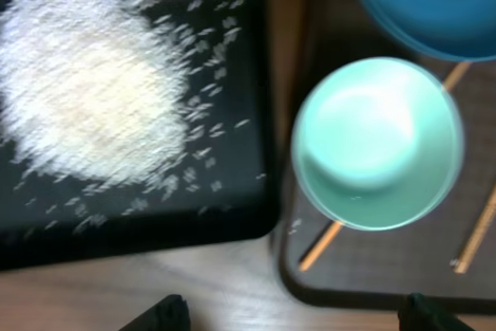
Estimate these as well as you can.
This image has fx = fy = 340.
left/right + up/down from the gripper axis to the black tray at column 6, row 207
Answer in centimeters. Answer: You'd move 20.9 cm left and 4.9 cm down.
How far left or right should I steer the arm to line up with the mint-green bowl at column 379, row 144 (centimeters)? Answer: For the mint-green bowl at column 379, row 144: 7.4 cm right.
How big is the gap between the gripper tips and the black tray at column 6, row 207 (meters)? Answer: The black tray at column 6, row 207 is 0.260 m away.
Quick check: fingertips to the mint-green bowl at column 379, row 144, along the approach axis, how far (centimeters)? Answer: Still 20.4 cm.
